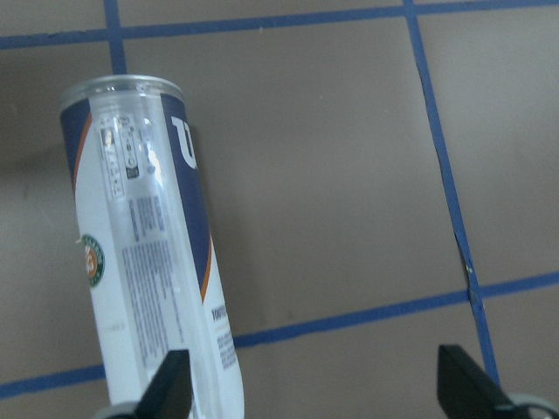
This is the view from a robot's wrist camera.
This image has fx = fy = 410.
Q1. Give me the depth of the tennis ball bucket @ (149, 278). Report lengths in millimetres. A rough figure will do. Leave out the unit.
A1. 212

Q2. how far away is pixel (514, 346) from the camera in this shot
Report lengths in millimetres. A rough figure will do. Leave out the unit.
A2. 318

Q3. Please report the distance between the lens and pixel (409, 102). Report lengths in millimetres. A rough figure will do. Leave out the unit.
A3. 330

Q4. closer one? pixel (205, 281) / pixel (158, 50)
A4. pixel (205, 281)

Q5. How far away does pixel (462, 393) sit from the point where this was shot? Report lengths in millimetres. A rough figure will do. Leave out the unit.
A5. 125

Q6. Is pixel (134, 65) in excess of 200 mm from the lens? True or false?
A6. True.

Q7. how about pixel (141, 166), is it farther than 100 mm from the camera
True or false?
A7. True.

